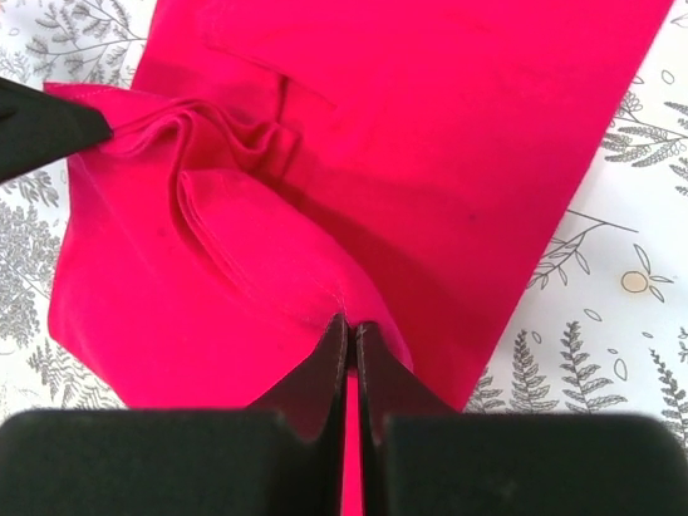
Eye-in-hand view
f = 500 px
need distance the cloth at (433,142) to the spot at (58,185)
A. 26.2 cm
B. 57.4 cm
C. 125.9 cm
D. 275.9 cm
A

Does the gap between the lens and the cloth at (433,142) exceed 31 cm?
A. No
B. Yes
A

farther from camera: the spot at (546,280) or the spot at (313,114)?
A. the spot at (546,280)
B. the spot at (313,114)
B

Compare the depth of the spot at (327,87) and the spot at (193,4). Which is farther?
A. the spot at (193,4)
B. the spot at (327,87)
A

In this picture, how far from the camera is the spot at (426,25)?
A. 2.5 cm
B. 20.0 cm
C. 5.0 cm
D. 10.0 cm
B

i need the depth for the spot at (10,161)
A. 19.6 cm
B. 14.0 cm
A

